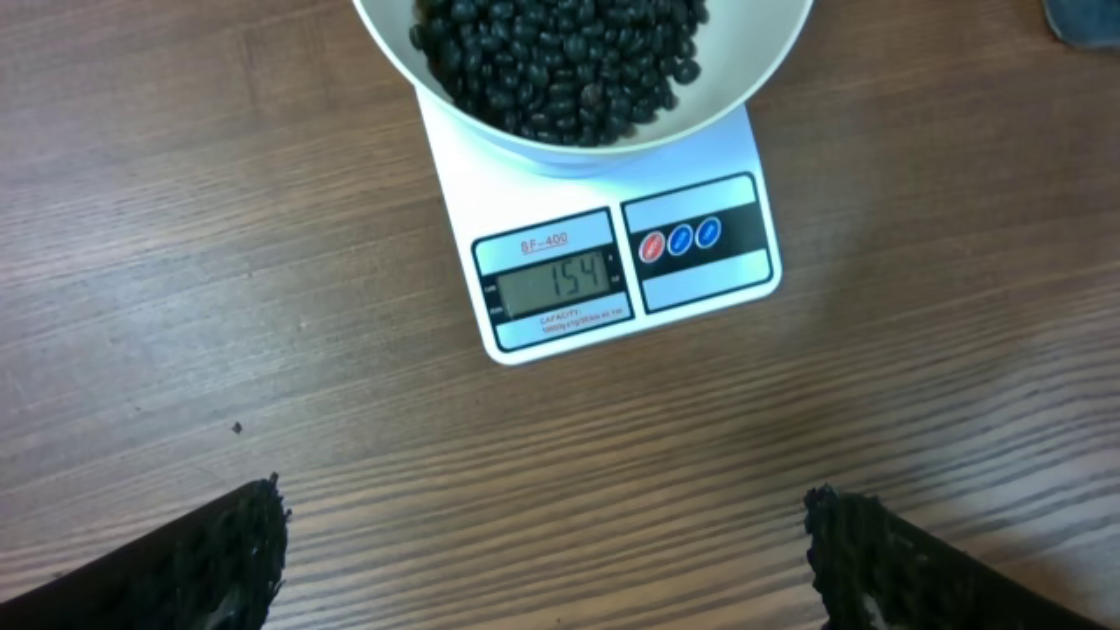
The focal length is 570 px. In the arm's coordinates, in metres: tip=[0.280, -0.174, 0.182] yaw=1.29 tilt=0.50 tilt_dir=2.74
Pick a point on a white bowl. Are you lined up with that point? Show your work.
White bowl: at (755, 79)
Going straight down, the gripper lands at: (535, 397)
Gap right in the image: about 0.072 m
Gap up in the image: about 0.119 m
Image right, in the arm's axes = (cos(yaw), sin(yaw)) = (cos(1.29), sin(1.29)) = (0.277, 0.961)
Image up, in the arm's axes = (-sin(yaw), cos(yaw)) = (-0.961, 0.277)
Move = gap right * image right + gap up * image up = 0.072 * (0.277, 0.961) + 0.119 * (-0.961, 0.277) = (-0.094, 0.102) m
New position = tip + move = (0.280, -0.174) + (-0.094, 0.102) = (0.186, -0.072) m
Length of the move = sqrt((-0.094)^2 + 0.102^2) = 0.139 m
Lined up (within 0.02 m)? 0.139 >= 0.02, so no
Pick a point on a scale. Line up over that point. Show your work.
Scale: at (466, 193)
Going straight down, the gripper lands at: (535, 397)
Gap right in the image: about -0.033 m
Gap up in the image: about 0.097 m
Image right, in the arm's axes = (cos(yaw), sin(yaw)) = (cos(1.29), sin(1.29)) = (0.277, 0.961)
Image up, in the arm's axes = (-sin(yaw), cos(yaw)) = (-0.961, 0.277)
Move = gap right * image right + gap up * image up = -0.033 * (0.277, 0.961) + 0.097 * (-0.961, 0.277) = (-0.102, -0.005) m
New position = tip + move = (0.280, -0.174) + (-0.102, -0.005) = (0.178, -0.179) m
Length of the move = sqrt((-0.102)^2 + (-0.005)^2) = 0.102 m
Lined up before moving (within 0.02 m)? 0.102 >= 0.02, so no
